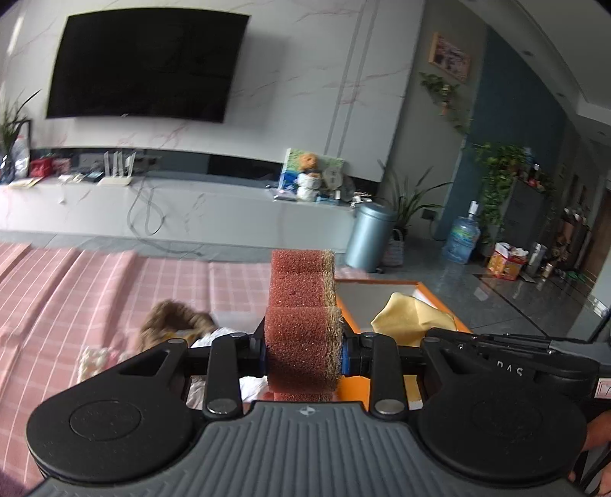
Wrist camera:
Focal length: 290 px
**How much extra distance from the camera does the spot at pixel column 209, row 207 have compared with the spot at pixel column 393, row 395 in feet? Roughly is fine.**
5 feet

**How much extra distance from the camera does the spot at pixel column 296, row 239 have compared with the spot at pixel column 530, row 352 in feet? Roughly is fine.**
5 feet

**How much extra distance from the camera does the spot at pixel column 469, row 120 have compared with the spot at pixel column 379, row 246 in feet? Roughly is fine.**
1 foot

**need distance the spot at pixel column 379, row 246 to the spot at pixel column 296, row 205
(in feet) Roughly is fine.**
2 feet

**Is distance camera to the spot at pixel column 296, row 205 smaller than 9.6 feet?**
yes

